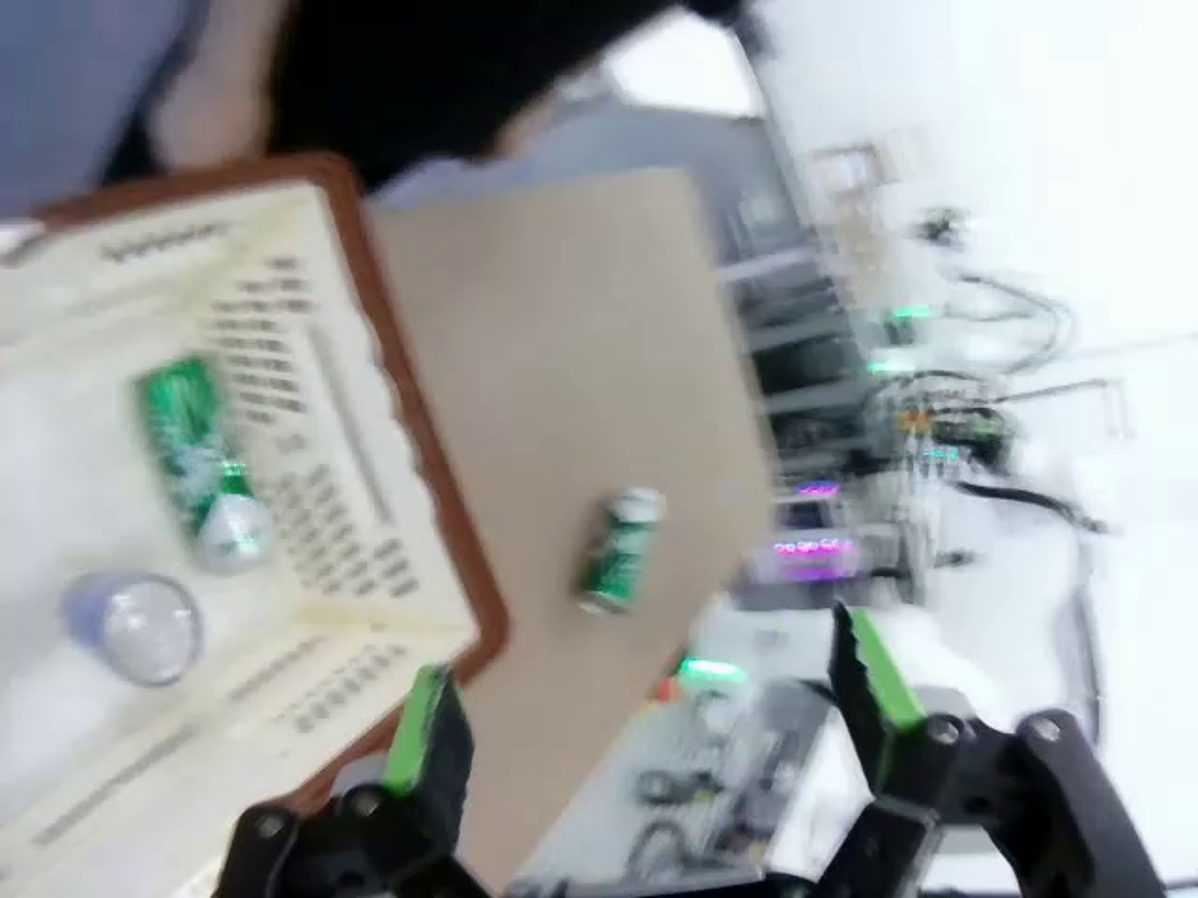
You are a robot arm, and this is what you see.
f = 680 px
Give your best guess for how wide the green can is. Roughly is fine. Don't use digits.
Six centimetres.
What depth would a depth sensor at the camera report for the basket? Roughly is fine. Don't use digits.
Thirty-one centimetres.
I'd like the real length of the green can, please. Roughly is fine. Don't use digits.
Fourteen centimetres.
Could you figure out which of the green can and the bluish can seen end-on is farther away?
The green can.
